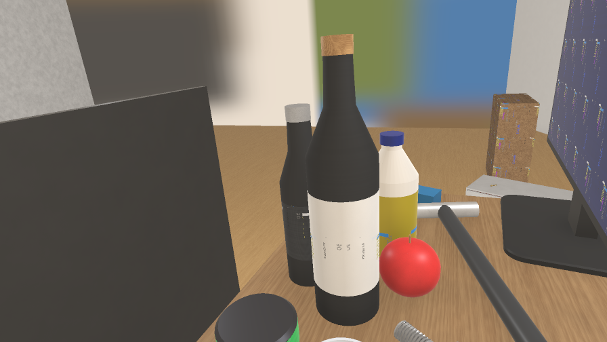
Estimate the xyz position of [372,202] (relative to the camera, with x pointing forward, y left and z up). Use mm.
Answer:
(337, -68, -31)

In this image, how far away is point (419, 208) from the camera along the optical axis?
58.2 cm

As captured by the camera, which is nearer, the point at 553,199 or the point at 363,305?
the point at 363,305

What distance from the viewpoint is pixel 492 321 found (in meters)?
0.37

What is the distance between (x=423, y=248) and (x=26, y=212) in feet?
1.81

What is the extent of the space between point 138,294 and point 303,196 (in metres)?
0.49

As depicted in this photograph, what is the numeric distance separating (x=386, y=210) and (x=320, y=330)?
164 mm

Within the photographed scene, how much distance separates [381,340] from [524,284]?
205 mm

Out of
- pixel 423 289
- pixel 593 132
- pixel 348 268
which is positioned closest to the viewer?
pixel 348 268

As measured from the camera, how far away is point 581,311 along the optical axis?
1.214 feet

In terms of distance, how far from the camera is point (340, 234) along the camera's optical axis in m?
0.34

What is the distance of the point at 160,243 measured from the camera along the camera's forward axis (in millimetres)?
732

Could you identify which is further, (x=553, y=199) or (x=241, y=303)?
(x=553, y=199)

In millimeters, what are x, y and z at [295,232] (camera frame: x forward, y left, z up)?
(421, 11, -76)

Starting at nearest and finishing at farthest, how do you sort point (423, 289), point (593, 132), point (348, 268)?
point (348, 268) → point (423, 289) → point (593, 132)

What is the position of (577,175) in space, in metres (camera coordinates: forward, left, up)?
(0.469, -0.380, -0.006)

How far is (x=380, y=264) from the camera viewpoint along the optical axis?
41.1 centimetres

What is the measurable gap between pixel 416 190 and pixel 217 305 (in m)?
0.72

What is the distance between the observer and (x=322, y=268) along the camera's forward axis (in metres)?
0.36

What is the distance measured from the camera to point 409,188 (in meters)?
0.42

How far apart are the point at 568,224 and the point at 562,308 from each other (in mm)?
201

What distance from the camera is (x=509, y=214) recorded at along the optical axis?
22.25 inches

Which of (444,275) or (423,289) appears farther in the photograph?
(444,275)
